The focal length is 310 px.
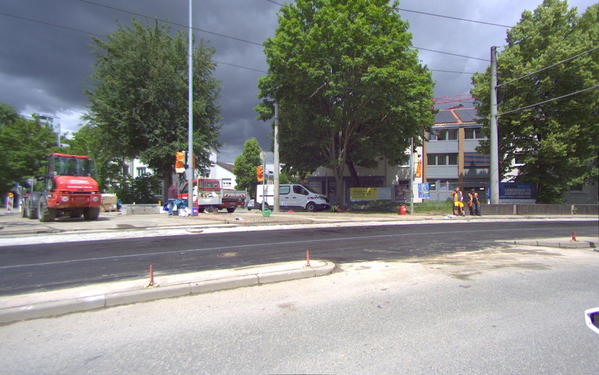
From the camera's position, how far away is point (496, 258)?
6501 millimetres

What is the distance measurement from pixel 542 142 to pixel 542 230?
496 inches

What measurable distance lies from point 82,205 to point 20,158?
134 feet

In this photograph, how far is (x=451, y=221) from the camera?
13281mm

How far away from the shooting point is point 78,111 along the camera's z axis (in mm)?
33830

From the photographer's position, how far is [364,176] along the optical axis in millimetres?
34834

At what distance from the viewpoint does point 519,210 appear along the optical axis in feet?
60.4

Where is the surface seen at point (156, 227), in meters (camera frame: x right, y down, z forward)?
(-5.12, 1.26, 10.78)

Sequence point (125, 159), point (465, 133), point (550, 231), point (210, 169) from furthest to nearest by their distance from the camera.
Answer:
point (210, 169)
point (125, 159)
point (465, 133)
point (550, 231)

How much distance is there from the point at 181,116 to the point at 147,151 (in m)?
10.8

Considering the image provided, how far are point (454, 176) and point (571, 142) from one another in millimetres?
10749

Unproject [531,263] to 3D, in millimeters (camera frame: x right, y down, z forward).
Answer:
(4627, 1422, 6192)

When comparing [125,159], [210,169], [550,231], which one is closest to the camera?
[550,231]

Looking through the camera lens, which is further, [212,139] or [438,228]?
[212,139]

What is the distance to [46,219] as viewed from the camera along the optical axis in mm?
12055

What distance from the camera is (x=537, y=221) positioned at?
13.4 m

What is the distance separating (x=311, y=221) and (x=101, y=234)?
7.42 metres

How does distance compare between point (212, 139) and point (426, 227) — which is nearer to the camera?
point (426, 227)

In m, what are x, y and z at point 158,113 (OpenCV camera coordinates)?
(-14.52, -7.36, 31.08)

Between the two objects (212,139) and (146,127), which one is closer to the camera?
(146,127)

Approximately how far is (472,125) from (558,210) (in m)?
15.6

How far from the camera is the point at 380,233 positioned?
9.89 meters

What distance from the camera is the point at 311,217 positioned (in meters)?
14.4
